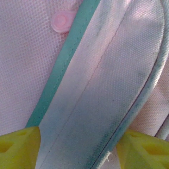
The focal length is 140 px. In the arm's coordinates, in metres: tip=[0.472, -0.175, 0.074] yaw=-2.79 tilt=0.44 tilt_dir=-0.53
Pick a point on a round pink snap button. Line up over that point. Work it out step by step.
Round pink snap button: at (62, 21)
Where the gripper would land: (78, 133)
Gap right in the picture ≈ -0.009 m
Gap up in the picture ≈ 0.074 m
Picture right, in the arm's axes = (cos(yaw), sin(yaw)) = (cos(-2.79), sin(-2.79)) = (-0.939, -0.344)
Picture up, in the arm's axes = (-sin(yaw), cos(yaw)) = (0.344, -0.939)
Move = gap right × picture right + gap up × picture up = -0.009 × (-0.939, -0.344) + 0.074 × (0.344, -0.939) = (0.034, -0.066) m
Goal = tip + move = (0.472, -0.175) + (0.034, -0.066) = (0.506, -0.241) m
Distance to move = √(0.034² + (-0.066)²) = 0.074 m
Lined up before moving (within 0.02 m)? 0.074 ≥ 0.02, so no
